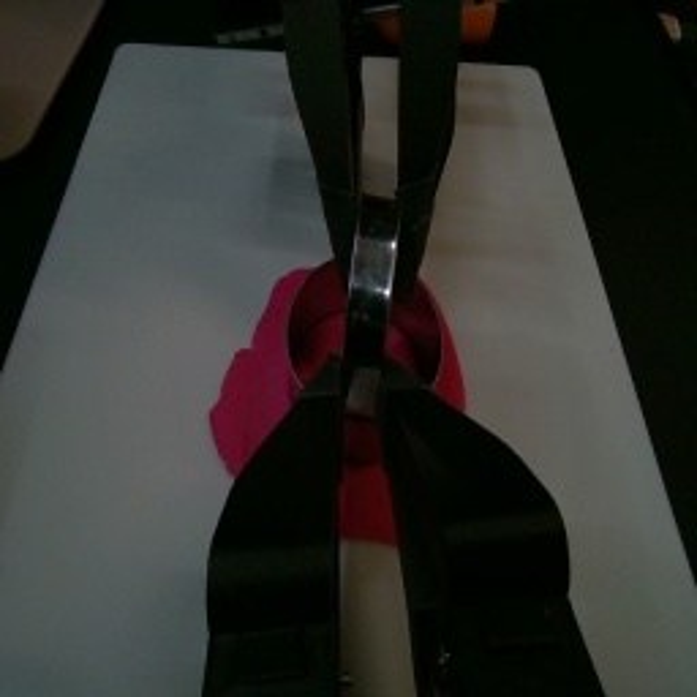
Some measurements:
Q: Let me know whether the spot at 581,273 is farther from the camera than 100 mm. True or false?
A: true
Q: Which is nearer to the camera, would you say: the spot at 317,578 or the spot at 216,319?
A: spot at 317,578
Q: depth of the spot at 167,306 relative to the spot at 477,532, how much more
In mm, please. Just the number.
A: 94
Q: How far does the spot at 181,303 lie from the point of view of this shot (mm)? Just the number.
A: 168
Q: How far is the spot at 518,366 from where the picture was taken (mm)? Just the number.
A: 166
